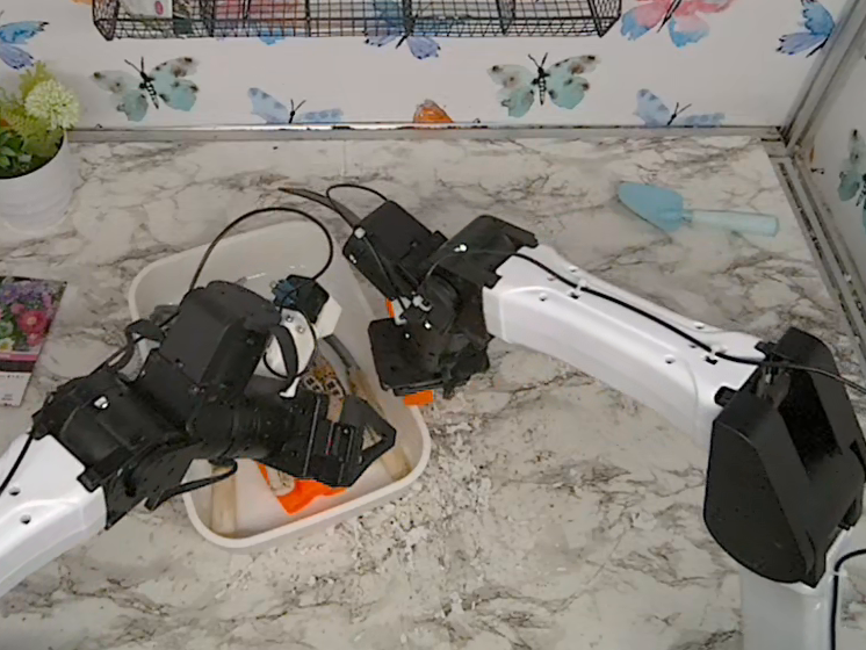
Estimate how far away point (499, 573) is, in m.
0.85
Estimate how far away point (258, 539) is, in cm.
81.0
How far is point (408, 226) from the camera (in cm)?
71.5
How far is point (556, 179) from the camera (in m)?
1.19
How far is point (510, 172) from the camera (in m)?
1.20
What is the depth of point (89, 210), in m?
1.16
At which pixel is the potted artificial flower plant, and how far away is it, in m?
(12, 150), 1.022 m
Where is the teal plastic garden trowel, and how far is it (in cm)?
(666, 206), 115.2 cm
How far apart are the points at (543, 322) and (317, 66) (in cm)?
70.7
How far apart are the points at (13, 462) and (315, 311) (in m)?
0.27
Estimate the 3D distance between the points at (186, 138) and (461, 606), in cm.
71.3
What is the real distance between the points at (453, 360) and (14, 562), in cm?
39.4
